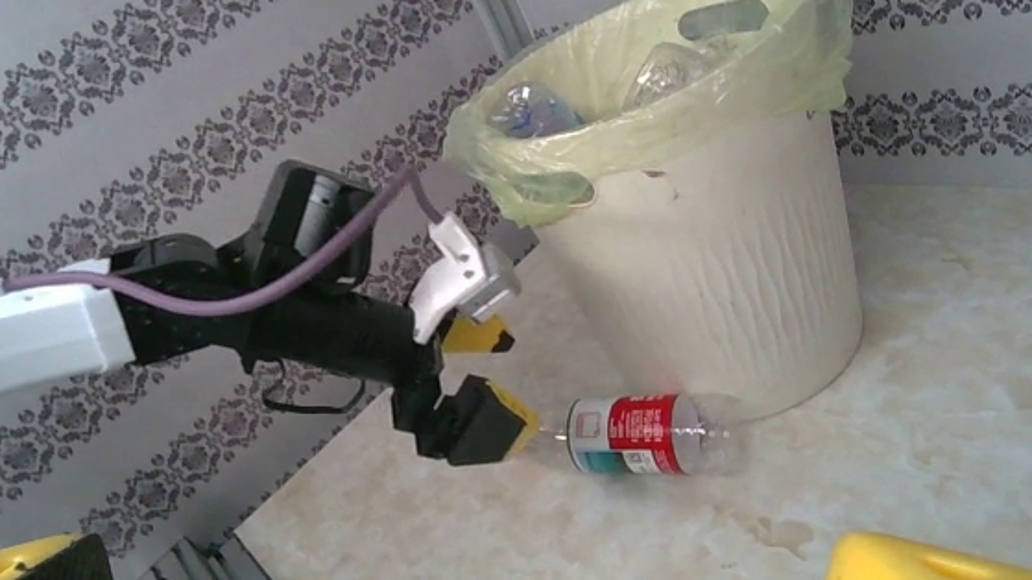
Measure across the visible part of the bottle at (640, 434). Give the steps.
Actual size ≈ 5.8 cm
Endpoints: (640, 398), (640, 471)
Size in the image = 471 - 398 = 73 px
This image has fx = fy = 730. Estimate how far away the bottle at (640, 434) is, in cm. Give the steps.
Depth = focal length * actual size / size in the image = 730 * 5.8 / 73 = 58.0 cm
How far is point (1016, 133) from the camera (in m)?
0.64
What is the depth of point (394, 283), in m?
0.97
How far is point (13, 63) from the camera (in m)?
0.69
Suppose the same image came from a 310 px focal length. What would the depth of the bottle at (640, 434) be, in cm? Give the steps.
Depth = focal length * actual size / size in the image = 310 * 5.8 / 73 = 24.6 cm
